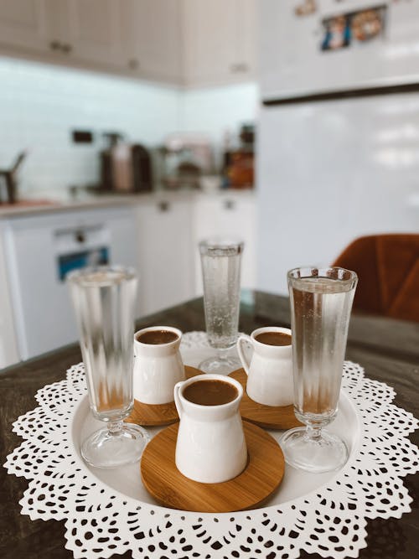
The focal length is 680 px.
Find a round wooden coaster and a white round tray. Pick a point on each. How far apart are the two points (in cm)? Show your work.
Round wooden coaster: at (213, 494), depth ≈ 46.0 cm
White round tray: at (281, 496), depth ≈ 47.3 cm
Difference in the image plane ≈ 4.8 cm
Depth difference = 47.3 − 46.0 = 1.3 cm
Total distance = √(difference in the image plane² + depth difference²) = √(4.8² + 1.3²) = 5.0 cm
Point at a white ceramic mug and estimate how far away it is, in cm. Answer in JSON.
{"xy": [209, 436], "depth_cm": 46.7}
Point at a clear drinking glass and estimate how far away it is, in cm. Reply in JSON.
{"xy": [318, 363], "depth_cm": 49.9}
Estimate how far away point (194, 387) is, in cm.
50.4
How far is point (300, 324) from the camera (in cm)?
49.8
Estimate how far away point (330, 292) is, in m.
0.481
